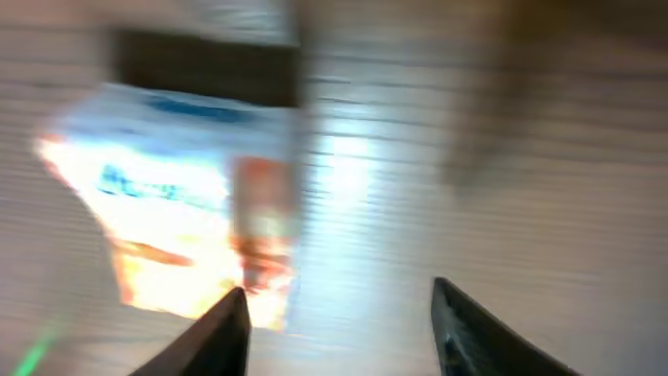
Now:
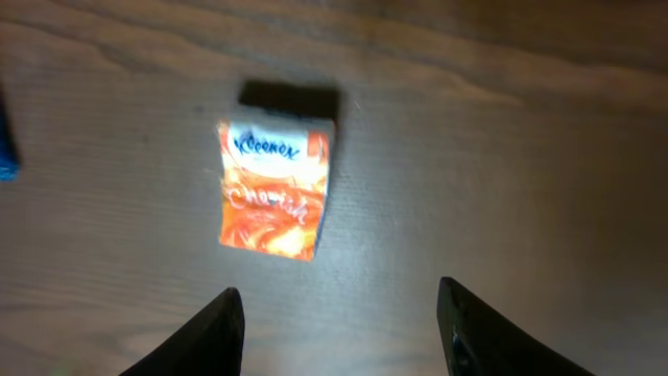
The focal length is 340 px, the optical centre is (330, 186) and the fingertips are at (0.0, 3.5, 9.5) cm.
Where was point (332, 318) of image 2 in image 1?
[327, 348]
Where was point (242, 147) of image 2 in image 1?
[102, 186]
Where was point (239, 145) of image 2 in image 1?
[96, 182]
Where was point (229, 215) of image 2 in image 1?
[126, 269]
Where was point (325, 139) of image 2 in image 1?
[273, 170]
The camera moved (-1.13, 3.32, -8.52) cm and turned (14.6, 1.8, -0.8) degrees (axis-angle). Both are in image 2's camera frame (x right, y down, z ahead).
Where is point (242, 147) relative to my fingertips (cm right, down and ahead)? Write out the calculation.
In image 1: (102, 186)
Lens distortion: small
With the camera's turn undone = (102, 186) rotated by (-14.6, -1.8, 0.8) degrees = (78, 272)
Shift in x = 78 − 242 = -164 px
Pixels from centre = 78 − 330 = -252 px
Depth = (focal length × move right − pixels from centre × move ahead) / shift = (340 × (-1.13) − (-252) × (-8.52)) / (-164) = (-384.2 − 2147.04) / (-164) = -2531.24 / (-164) = 15.4 cm
Right of the camera = (x − centre x) × depth / focal length = (242 − 330) × 15.4 / 340 = -4.0 cm
Down from the camera = (y − centre y) × depth / focal length = (147 − 186) × 15.4 / 340 = -1.8 cm
From the fingertips = (right, down, depth) − fingertips = (-4.0, -1.8, 15.4) − (0.0, 3.5, 9.5) = (-4.0, -5.3, 5.9) cm
Between the fingers? no
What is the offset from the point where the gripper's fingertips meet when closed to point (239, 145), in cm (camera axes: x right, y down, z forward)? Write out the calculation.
In image 1: (96, 182)
Lens distortion: small
With the camera's turn undone = (96, 182) rotated by (-14.6, -1.8, 0.8) degrees = (72, 268)
Shift in x = 72 − 239 = -167 px
Pixels from centre = 72 − 330 = -258 px
Depth = (focal length × move right − pixels from centre × move ahead) / shift = (340 × (-1.13) − (-258) × (-8.52)) / (-167) = (-384.2 − 2198.16) / (-167) = -2582.36 / (-167) = 15.5 cm
Right of the camera = (x − centre x) × depth / focal length = (239 − 330) × 15.5 / 340 = -4.1 cm
Down from the camera = (y − centre y) × depth / focal length = (145 − 186) × 15.5 / 340 = -1.9 cm
From the fingertips = (right, down, depth) − fingertips = (-4.1, -1.9, 15.5) − (0.0, 3.5, 9.5) = (-4.1, -5.4, 6.0) cm
Between the fingers? no
